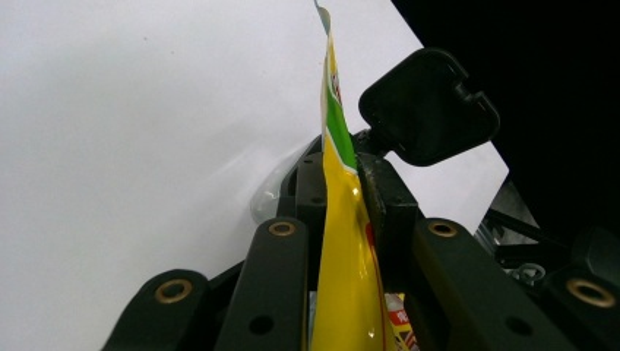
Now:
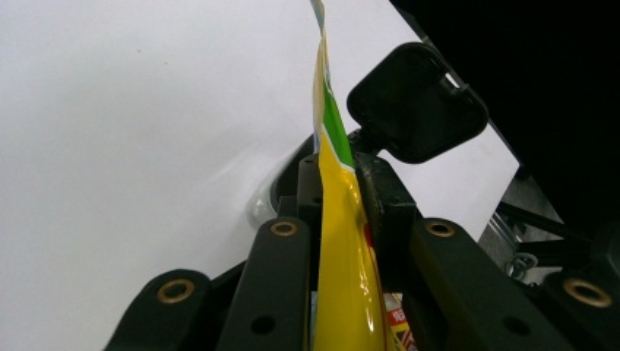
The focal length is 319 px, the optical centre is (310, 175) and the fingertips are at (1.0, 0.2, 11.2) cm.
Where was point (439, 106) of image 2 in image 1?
[452, 111]
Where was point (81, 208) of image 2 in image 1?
[82, 198]
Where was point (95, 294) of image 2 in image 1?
[96, 288]
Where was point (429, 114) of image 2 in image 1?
[441, 119]
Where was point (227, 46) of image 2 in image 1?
[233, 39]
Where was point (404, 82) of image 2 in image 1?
[419, 86]
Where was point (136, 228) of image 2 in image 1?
[139, 222]
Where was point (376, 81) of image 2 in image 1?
[391, 83]
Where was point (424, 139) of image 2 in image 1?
[433, 143]
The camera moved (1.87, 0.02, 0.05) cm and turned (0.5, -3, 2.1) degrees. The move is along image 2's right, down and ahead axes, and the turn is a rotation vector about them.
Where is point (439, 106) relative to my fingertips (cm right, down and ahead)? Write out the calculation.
Same point in image 1: (452, 111)
Lens distortion: small
Corrected for the turn = (452, 111) rotated by (-0.5, 3, -2.1) degrees = (470, 107)
Disparity in x = 470 - 439 = 31 px
Pixels from centre = 470 - 310 = 160 px
Depth = (focal length × move right - pixels from centre × move ahead) / disparity = (319 × 1.87 - 160 × 0.05) / 31 = (596.53 - 8) / 31 = 588.53 / 31 = 19.0 cm
Right of the camera = (x - centre x) × depth / focal length = (439 - 310) × 19.0 / 319 = 7.7 cm
Down from the camera = (y - centre y) × depth / focal length = (106 - 175) × 19.0 / 319 = -4.1 cm
From the fingertips = (right, down, depth) - fingertips = (7.7, -4.1, 19.0) - (1.0, 0.2, 11.2) = (6.7, -4.3, 7.8) cm
Would the fingertips close on that exact spot? no
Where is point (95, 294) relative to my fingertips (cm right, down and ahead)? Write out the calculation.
Same point in image 1: (96, 288)
Lens distortion: small
Corrected for the turn = (96, 288) rotated by (-0.5, 3, -2.1) degrees = (123, 295)
Disparity in x = 123 - 95 = 28 px
Pixels from centre = 123 - 310 = -187 px
Depth = (focal length × move right - pixels from centre × move ahead) / disparity = (319 × 1.87 - (-187) × 0.05) / 28 = (596.53 - (-9.35)) / 28 = 605.88 / 28 = 21.6 cm
Right of the camera ≈ -14.7 cm
Down from the camera ≈ 8.2 cm
From the fingertips = (right, down, depth) - fingertips = (-14.7, 8.2, 21.6) - (1.0, 0.2, 11.2) = (-15.7, 8.0, 10.4) cm
Would the fingertips close on that exact spot? no
